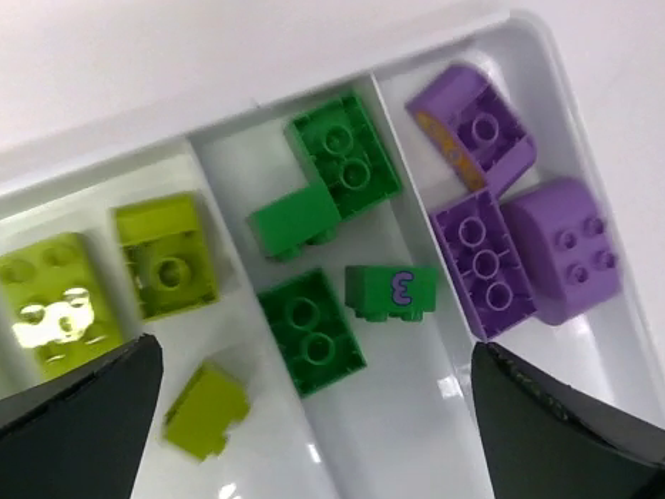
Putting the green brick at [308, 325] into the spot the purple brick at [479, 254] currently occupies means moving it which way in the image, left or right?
Right.
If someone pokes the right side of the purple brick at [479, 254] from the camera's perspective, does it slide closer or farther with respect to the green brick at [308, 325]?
Closer.
